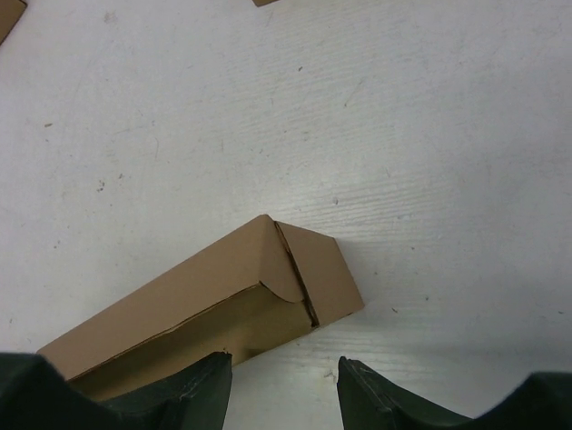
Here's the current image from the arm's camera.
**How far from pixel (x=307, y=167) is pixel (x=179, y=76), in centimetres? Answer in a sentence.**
The segment joining pixel (x=179, y=76) and pixel (x=307, y=167) has a length of 14.8 centimetres.

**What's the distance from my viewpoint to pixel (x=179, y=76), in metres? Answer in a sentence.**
From the viewpoint of this photo, pixel (x=179, y=76) is 0.307 metres away.

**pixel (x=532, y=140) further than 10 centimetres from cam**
yes

